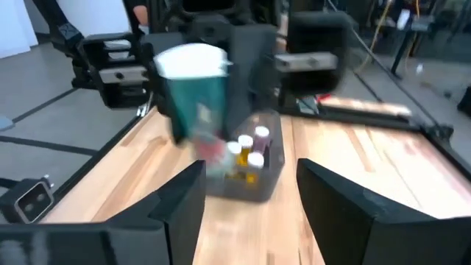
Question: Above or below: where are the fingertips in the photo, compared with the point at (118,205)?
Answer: above

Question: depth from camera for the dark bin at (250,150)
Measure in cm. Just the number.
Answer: 42.9

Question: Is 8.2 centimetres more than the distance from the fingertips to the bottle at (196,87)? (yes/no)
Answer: yes

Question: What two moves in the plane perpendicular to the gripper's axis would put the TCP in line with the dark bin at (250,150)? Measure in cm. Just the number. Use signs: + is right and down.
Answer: [1.7, 12.8]

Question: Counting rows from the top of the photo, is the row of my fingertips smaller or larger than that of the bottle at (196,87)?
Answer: larger

